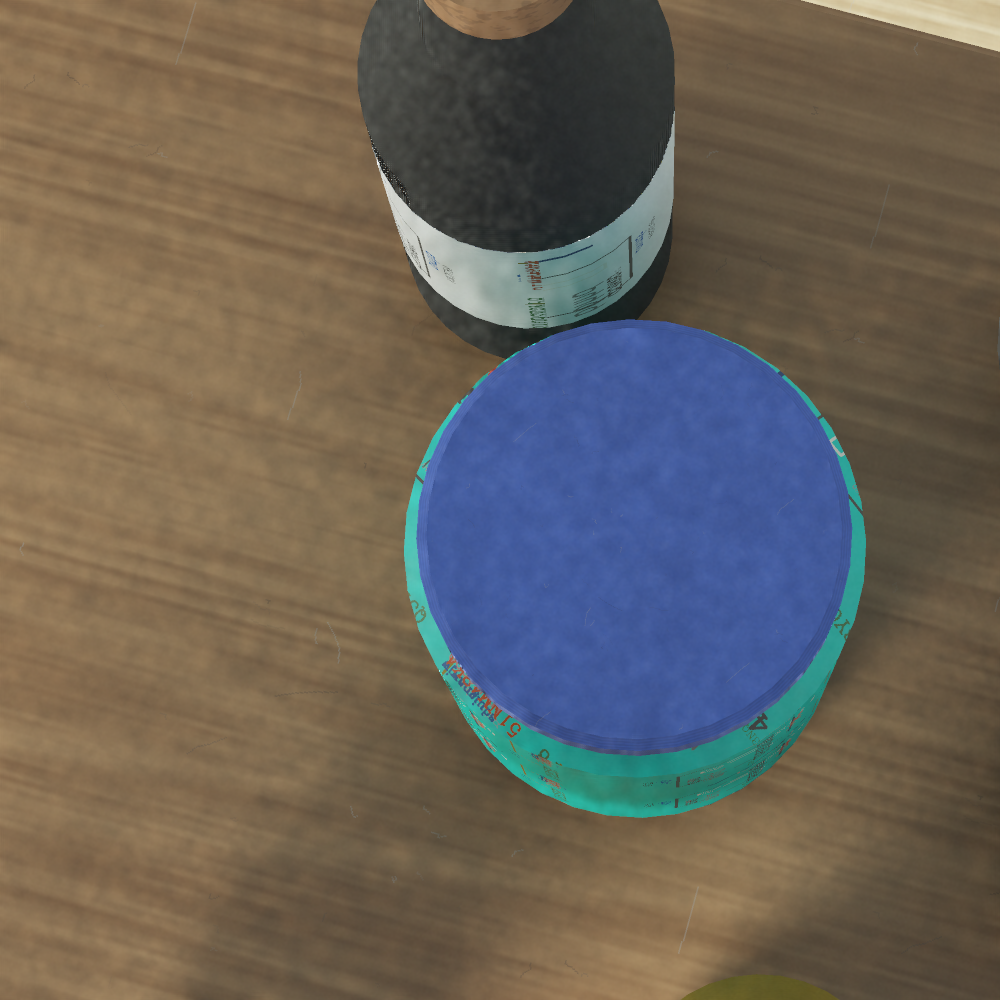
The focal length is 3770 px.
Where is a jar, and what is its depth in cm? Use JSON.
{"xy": [635, 564], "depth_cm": 69.4}
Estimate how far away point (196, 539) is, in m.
0.840
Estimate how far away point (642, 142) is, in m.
0.703
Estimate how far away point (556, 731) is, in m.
0.691
